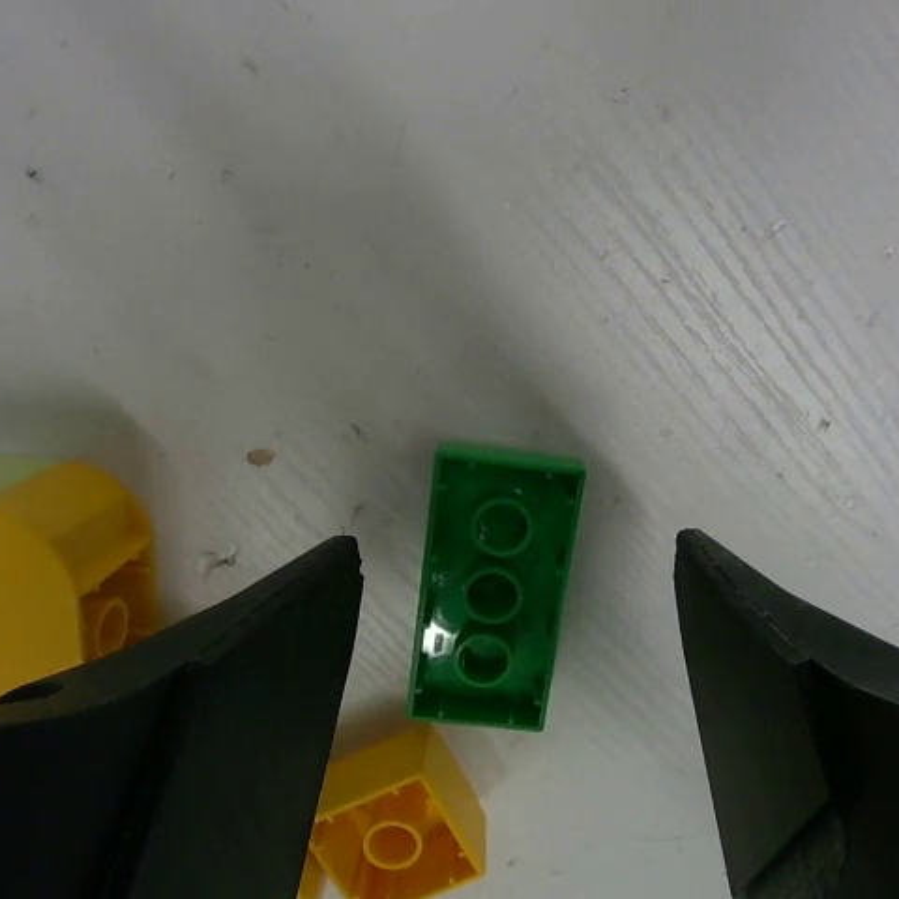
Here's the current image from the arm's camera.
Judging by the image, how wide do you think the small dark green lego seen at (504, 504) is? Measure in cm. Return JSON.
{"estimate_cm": 3.1}

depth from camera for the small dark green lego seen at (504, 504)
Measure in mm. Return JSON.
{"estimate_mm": 156}

